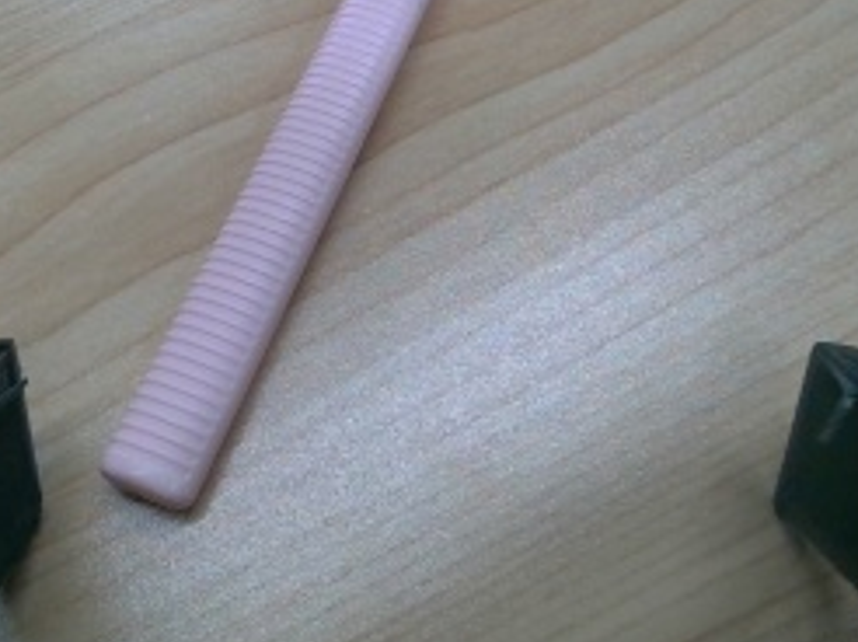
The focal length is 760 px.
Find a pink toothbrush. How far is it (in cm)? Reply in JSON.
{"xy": [193, 389], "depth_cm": 9.6}
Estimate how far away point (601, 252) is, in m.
0.112
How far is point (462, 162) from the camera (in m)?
0.118
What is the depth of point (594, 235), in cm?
11.3
